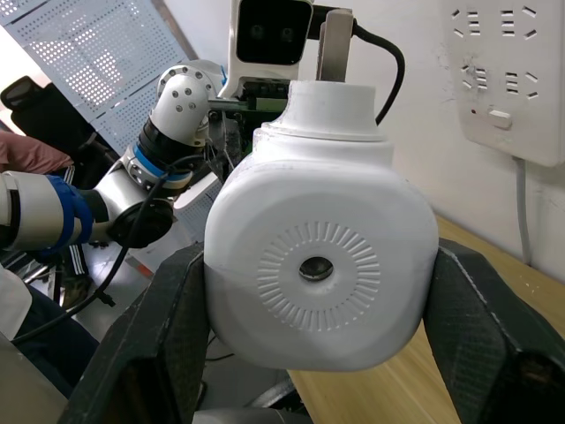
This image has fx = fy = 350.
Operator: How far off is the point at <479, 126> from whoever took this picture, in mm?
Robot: 338 mm
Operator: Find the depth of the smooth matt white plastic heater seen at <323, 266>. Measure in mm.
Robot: 86 mm
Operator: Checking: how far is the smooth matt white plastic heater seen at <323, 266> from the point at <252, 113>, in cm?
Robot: 14.4 cm
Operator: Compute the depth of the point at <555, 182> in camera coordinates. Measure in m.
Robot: 0.321 m
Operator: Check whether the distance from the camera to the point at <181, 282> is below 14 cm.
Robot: yes
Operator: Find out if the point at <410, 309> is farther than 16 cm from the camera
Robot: no
